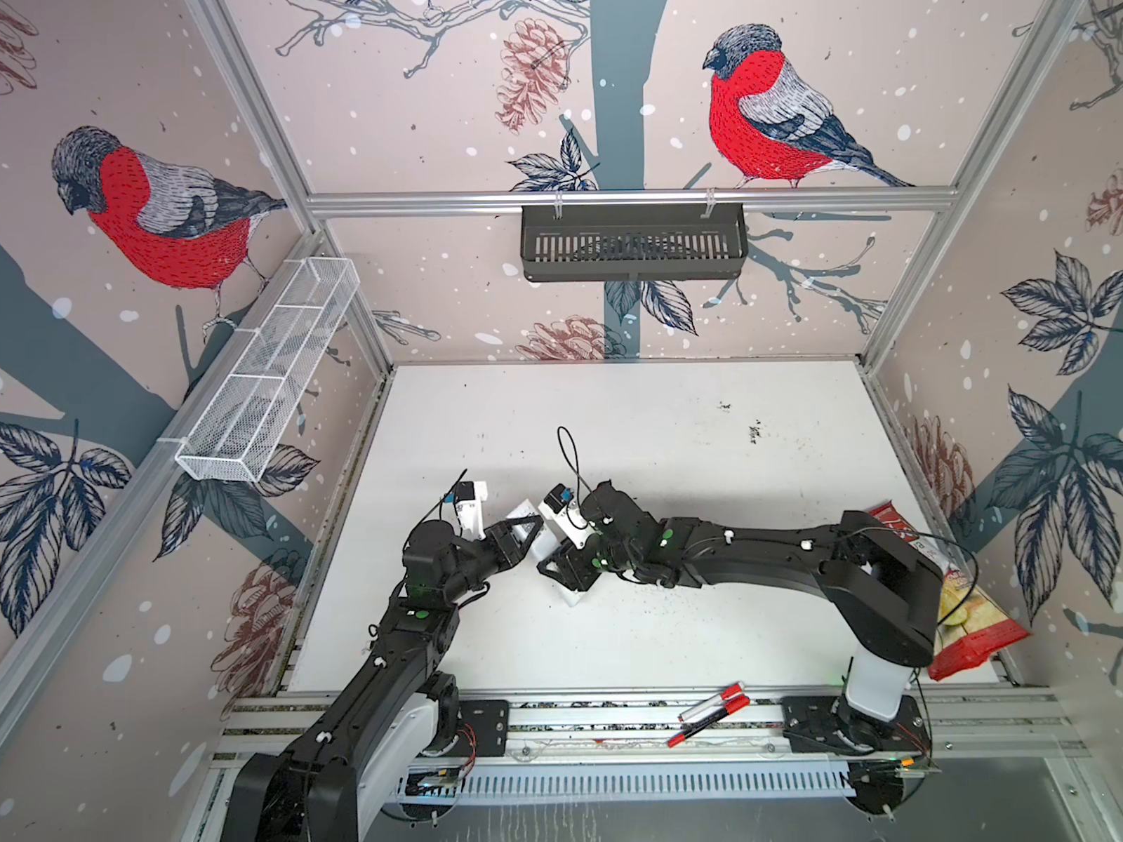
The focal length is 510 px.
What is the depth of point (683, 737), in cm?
73.5
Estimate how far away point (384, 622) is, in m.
0.624
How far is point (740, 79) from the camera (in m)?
0.841
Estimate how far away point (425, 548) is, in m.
0.646
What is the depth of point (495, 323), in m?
1.205
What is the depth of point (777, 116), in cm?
87.9
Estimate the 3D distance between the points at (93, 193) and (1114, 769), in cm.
148.8
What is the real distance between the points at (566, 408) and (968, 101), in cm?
91.7
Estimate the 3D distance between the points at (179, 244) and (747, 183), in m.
0.925
